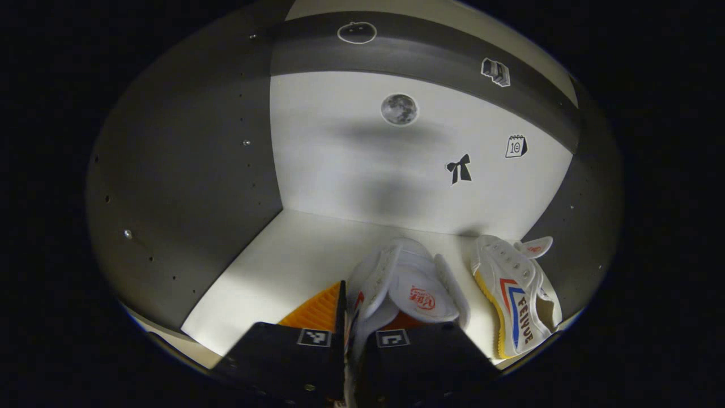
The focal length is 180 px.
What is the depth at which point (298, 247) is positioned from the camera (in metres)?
0.21

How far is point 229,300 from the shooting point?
0.411ft

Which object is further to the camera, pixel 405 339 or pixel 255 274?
pixel 255 274

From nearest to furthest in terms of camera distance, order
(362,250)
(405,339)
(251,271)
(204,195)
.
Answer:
(405,339), (204,195), (251,271), (362,250)

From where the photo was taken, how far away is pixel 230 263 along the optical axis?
16.7cm

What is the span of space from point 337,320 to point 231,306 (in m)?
0.13

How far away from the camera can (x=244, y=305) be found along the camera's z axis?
12.7 centimetres

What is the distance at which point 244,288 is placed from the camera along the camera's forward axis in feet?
0.47

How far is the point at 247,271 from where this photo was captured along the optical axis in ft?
0.54

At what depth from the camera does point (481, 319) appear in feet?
0.43

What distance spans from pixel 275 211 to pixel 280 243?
0.08m

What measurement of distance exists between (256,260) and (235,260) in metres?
0.03

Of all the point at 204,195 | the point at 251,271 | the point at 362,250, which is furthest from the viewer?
the point at 362,250

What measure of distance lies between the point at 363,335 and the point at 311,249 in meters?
0.16

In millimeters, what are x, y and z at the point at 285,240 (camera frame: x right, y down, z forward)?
(-97, 51, 223)

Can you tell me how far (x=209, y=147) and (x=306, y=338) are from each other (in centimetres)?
17.4

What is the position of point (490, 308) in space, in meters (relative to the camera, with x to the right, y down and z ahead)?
(0.159, 0.141, 0.143)

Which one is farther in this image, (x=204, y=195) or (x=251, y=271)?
(x=251, y=271)

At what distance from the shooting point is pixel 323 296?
107mm

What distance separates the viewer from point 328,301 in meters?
0.10

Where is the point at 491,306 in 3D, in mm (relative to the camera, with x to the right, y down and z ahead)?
(164, 141, 146)

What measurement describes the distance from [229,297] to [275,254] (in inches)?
3.37
